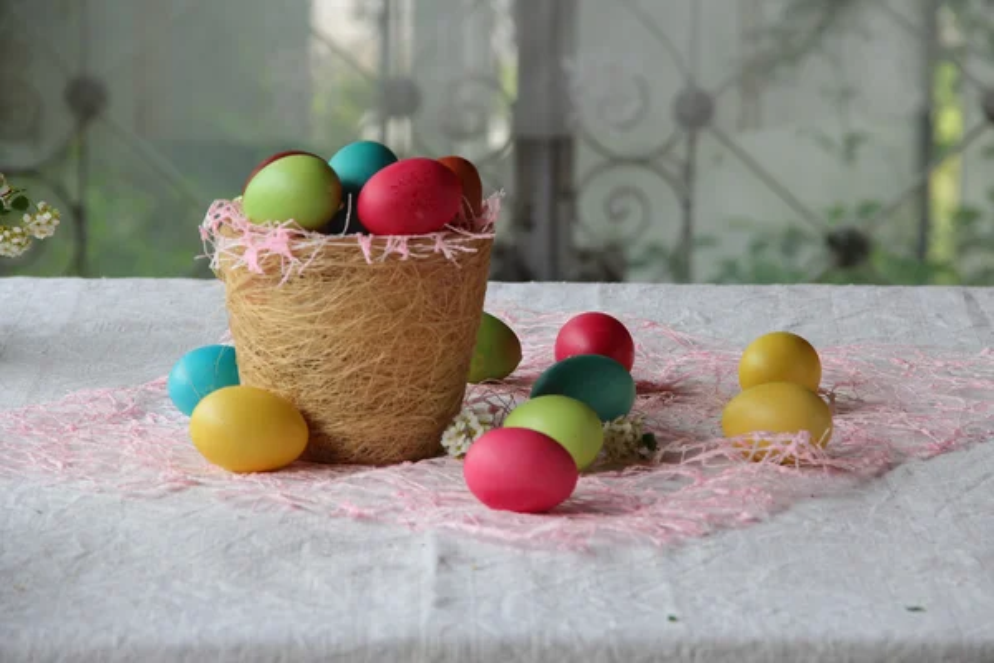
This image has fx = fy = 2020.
Looking through the camera, the light green egg at <562, 425> is about 1.00 meters away.
To grasp the magenta egg at <519, 471>, the gripper must open about 0.04 meters.
In reality, the woven straw basket is 0.12 meters wide.
Relative to the camera, the magenta egg at <519, 471> sits at a depth of 0.95 meters.
In reality, the dyed easter egg at <247, 430> is 0.04 meters wide.
The camera sees the teal blue egg at <590, 385> at a depth of 1.08 meters.
